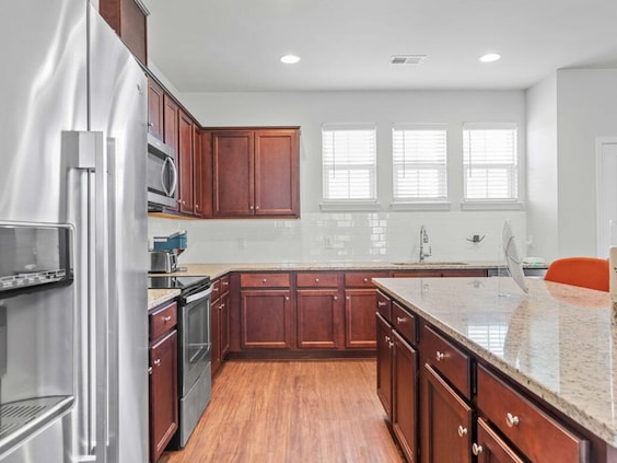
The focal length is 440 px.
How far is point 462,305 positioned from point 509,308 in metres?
0.18

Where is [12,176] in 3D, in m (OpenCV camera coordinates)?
(-0.54, -0.10, 0.80)

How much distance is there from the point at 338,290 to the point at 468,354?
291 centimetres

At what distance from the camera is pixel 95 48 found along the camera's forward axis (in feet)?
3.66

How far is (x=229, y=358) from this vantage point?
4.29 metres

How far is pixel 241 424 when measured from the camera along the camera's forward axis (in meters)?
2.78

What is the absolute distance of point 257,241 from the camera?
4874 millimetres

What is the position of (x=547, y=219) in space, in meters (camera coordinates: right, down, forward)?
(2.49, -0.13, 4.61)

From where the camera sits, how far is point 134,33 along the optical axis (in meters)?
2.57

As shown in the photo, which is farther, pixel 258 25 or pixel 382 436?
pixel 258 25

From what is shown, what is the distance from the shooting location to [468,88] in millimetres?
4884

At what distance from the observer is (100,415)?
1.05 meters

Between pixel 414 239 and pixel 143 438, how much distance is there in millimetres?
3887

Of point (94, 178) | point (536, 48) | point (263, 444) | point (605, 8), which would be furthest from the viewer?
point (536, 48)

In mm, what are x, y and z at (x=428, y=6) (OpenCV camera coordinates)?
(853, -1605, 3135)

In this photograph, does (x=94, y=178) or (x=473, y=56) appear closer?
(x=94, y=178)

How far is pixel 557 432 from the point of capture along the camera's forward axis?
848 mm

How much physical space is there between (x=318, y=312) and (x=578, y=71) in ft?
11.6

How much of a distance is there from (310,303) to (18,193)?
3549 millimetres

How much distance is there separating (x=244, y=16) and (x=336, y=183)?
214 centimetres

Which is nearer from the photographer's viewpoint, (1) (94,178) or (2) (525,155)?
(1) (94,178)

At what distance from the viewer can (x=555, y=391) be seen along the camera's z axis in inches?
33.1

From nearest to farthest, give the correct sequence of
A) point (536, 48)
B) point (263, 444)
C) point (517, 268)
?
point (517, 268) → point (263, 444) → point (536, 48)
